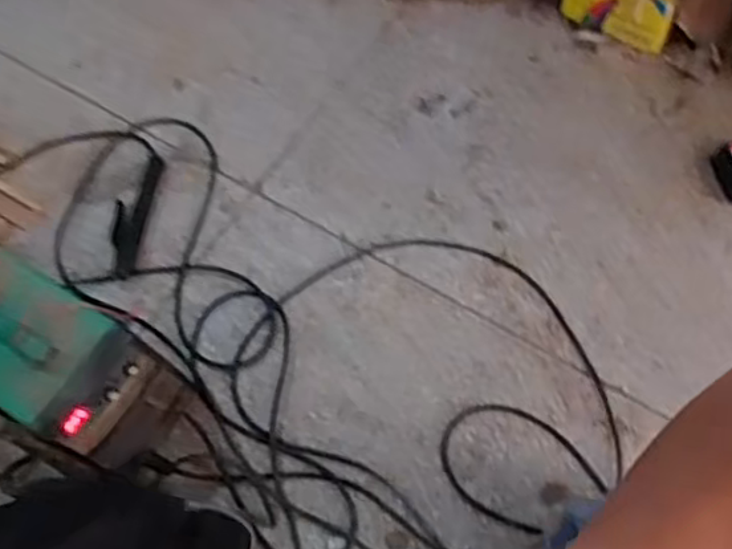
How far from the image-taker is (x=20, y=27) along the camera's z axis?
196.7cm

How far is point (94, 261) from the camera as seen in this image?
1.707 meters

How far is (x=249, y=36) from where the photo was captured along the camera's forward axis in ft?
5.952

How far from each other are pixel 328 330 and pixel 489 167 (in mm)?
492

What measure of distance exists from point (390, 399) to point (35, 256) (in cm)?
81.8

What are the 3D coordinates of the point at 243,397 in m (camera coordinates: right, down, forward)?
(-0.234, 0.235, 1.544)

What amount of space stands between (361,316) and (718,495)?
3.929 ft

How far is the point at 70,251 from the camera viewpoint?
1.727 meters

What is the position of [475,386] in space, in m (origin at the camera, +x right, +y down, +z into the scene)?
(0.208, 0.212, 1.499)

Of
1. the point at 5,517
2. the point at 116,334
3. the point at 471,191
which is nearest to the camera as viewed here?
the point at 5,517

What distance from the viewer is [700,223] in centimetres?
158.0

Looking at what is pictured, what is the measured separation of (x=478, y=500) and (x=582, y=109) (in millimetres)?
883

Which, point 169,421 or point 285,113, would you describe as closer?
point 169,421

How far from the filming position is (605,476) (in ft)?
4.654

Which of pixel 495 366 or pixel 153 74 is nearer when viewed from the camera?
pixel 495 366

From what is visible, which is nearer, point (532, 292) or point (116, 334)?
point (116, 334)

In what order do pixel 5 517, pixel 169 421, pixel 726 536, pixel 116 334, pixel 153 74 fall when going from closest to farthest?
1. pixel 726 536
2. pixel 5 517
3. pixel 116 334
4. pixel 169 421
5. pixel 153 74

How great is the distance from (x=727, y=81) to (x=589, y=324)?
660 mm

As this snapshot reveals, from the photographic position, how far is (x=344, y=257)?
1639 millimetres

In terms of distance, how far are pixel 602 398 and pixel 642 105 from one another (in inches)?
26.90

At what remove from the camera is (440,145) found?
5.655ft

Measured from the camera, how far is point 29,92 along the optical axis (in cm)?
189.2

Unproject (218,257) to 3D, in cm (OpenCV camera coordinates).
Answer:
(-30.7, -3.5, 167.4)
